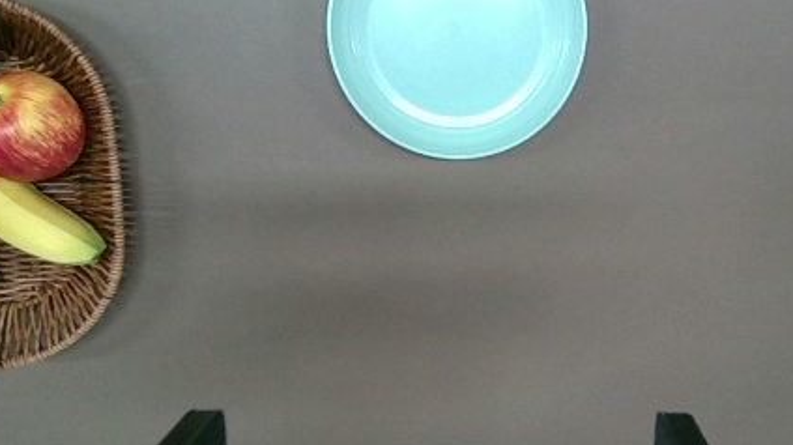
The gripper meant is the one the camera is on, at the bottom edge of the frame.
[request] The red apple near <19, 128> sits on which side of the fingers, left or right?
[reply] Left.
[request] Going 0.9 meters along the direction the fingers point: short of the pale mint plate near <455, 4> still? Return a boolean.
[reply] False
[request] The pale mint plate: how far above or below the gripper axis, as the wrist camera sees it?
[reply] Up 0.143 meters.
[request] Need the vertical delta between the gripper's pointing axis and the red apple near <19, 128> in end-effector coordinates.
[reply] Up 0.052 meters.
